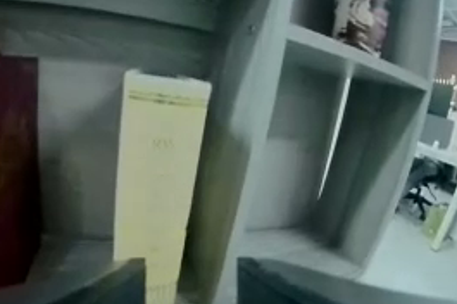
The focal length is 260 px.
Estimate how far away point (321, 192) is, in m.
0.426
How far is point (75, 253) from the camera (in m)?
0.281
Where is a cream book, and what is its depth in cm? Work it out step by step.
Position in the image: (162, 190)
Endpoints: (114, 207), (189, 216)
Apparent span = sqrt((189 - 114)^2 + (216 - 207)^2) = 76 px
True span ≈ 4.5 cm
Depth = focal length * true span / apparent span = 260 * 4.5 / 76 = 15.4 cm
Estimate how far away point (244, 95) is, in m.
0.211
